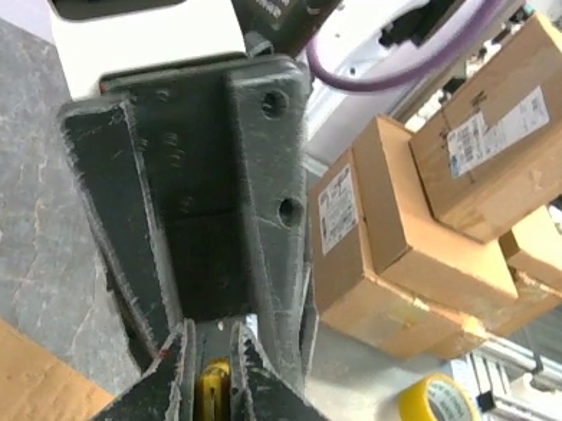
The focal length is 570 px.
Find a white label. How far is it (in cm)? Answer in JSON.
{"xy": [475, 142], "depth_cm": 68.7}
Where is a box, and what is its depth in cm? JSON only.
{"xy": [542, 117], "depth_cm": 60.3}
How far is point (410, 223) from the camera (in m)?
0.671
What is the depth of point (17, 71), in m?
0.747
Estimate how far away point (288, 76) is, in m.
0.165
